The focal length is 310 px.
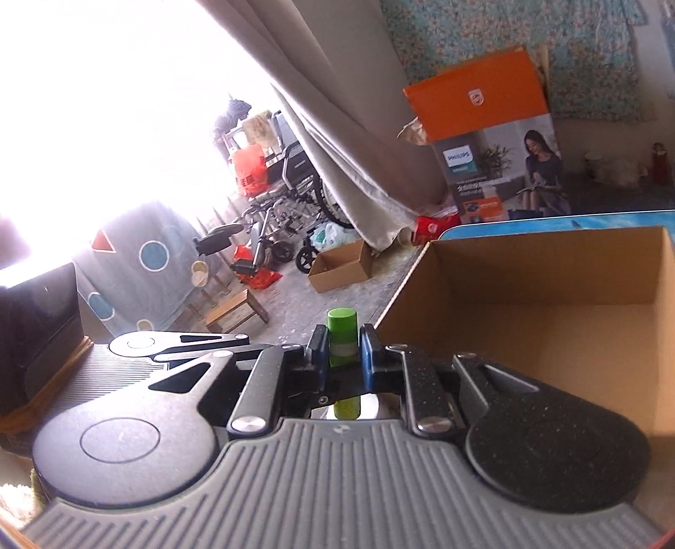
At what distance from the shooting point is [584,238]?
0.888ft

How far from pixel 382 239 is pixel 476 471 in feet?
5.246

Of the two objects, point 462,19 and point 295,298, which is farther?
point 295,298

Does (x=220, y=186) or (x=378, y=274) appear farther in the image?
(x=220, y=186)

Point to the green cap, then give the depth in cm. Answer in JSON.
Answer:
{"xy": [341, 321], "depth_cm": 12.6}

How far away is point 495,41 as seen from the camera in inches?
45.10

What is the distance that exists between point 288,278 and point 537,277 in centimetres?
180.5

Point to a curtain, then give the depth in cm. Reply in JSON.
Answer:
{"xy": [337, 139], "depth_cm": 130.1}

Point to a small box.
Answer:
(341,264)

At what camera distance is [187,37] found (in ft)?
5.844

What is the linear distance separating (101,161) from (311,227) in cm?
163.6

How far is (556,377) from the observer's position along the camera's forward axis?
279 millimetres

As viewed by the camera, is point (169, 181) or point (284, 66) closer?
point (284, 66)

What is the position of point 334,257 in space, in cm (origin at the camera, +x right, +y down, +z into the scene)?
(-4.2, 0.0, 175.8)

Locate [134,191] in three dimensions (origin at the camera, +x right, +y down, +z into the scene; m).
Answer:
(-1.500, -0.473, 1.904)

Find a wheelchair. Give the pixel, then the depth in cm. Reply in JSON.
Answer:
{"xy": [274, 211], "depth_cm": 178.4}

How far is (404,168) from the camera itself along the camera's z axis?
146.2cm

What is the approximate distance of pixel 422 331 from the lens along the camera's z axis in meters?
0.388

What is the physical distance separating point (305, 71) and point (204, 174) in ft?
4.354

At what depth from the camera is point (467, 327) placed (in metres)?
0.413

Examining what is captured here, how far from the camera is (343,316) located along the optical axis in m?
0.127
